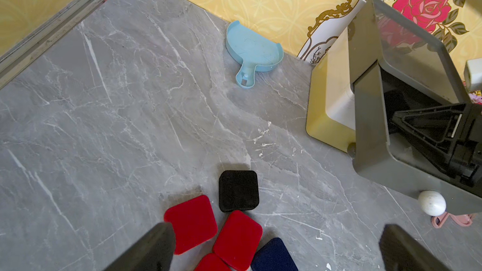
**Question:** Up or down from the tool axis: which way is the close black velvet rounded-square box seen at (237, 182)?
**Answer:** down

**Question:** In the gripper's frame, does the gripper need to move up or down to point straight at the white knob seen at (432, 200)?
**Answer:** down

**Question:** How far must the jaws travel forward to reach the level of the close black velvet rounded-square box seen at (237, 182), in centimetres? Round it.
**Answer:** 19

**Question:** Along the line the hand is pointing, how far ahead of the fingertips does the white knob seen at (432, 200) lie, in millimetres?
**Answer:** 131

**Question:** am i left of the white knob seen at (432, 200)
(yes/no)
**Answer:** yes

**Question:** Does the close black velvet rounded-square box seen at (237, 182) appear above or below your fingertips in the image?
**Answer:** above

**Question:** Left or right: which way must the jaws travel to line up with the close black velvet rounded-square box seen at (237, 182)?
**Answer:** left

